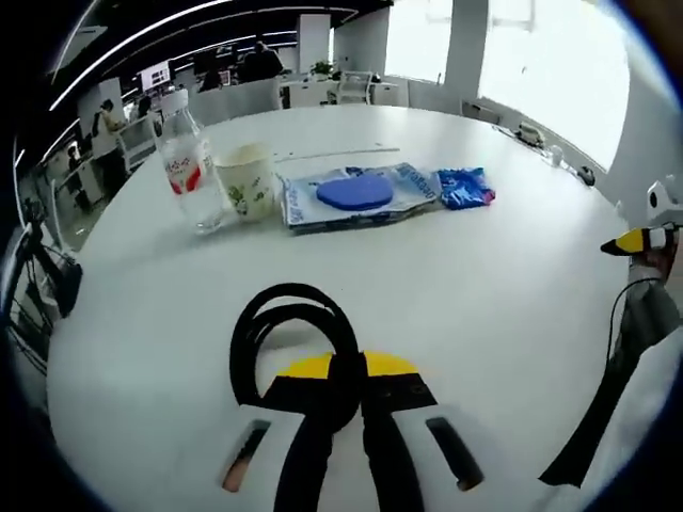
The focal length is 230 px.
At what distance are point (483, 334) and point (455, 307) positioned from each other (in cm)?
4.0

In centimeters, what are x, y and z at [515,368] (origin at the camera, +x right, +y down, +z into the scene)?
(15.5, 10.6, 14.4)

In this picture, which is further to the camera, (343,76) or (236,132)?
(343,76)

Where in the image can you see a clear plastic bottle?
(188, 160)

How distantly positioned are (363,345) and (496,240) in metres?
0.234

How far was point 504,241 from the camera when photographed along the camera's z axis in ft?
0.862

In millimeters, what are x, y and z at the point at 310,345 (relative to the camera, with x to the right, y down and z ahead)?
(-30, 71, 165)

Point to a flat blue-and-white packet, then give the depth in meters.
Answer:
[307, 210], 0.267 meters

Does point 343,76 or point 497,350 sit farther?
point 343,76

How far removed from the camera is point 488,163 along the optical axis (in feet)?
1.559

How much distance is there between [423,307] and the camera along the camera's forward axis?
0.192m

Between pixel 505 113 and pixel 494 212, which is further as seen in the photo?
pixel 505 113

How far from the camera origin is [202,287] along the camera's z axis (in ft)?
0.632

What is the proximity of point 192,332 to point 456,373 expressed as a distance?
9.02 inches

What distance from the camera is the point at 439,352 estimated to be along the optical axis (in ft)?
0.532

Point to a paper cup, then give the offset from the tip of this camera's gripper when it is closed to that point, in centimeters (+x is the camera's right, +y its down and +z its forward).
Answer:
(247, 181), offset (-10.6, -12.8, 9.2)

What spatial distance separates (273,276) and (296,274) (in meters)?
0.022

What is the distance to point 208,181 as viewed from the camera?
207 millimetres

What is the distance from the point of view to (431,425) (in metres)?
0.052

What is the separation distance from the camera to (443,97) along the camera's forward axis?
2335 mm

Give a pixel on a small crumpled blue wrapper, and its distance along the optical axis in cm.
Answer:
(462, 188), 32.6 cm

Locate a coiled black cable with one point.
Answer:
(286, 331)
